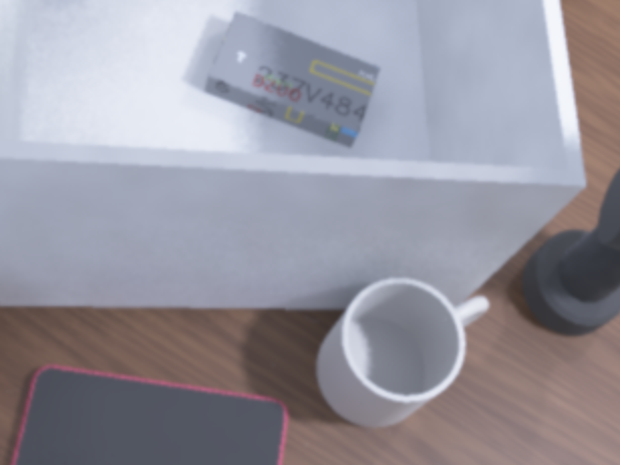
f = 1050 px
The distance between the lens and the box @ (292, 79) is 75 centimeters.
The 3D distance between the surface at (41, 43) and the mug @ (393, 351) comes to 32 centimeters.
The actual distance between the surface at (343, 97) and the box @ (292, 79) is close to 4 centimeters.
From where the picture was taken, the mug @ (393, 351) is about 71 centimeters away.
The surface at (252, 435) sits 67 centimeters from the camera.
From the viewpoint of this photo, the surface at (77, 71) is 74 centimeters away.
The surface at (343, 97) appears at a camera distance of 75 centimeters.
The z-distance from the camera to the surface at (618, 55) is 85 centimeters.
